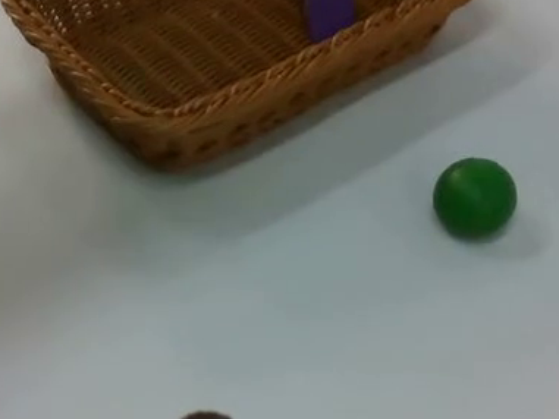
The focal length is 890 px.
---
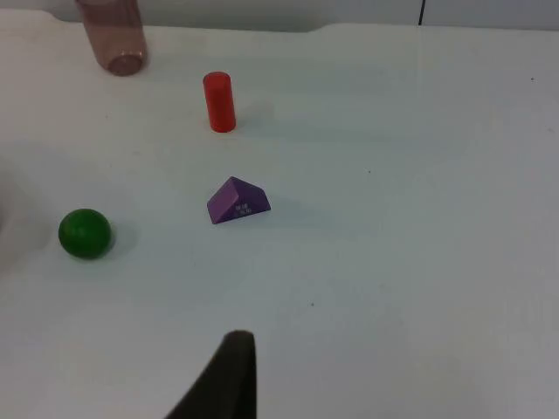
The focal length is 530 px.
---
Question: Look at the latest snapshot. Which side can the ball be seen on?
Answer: left

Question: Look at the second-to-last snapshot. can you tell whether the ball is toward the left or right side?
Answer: right

